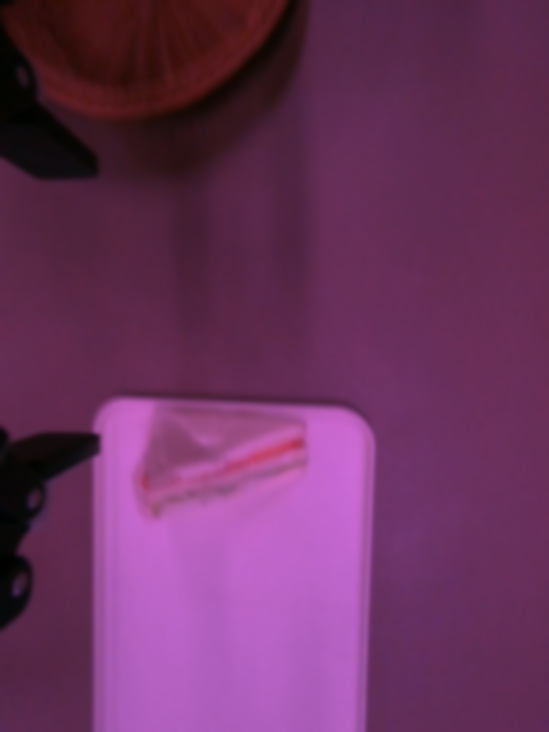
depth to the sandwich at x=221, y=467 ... 40cm.
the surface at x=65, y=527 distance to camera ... 44cm.
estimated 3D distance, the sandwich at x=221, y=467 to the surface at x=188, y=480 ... 3cm.
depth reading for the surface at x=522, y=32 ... 36cm.
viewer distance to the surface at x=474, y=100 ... 36cm.
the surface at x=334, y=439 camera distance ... 39cm.
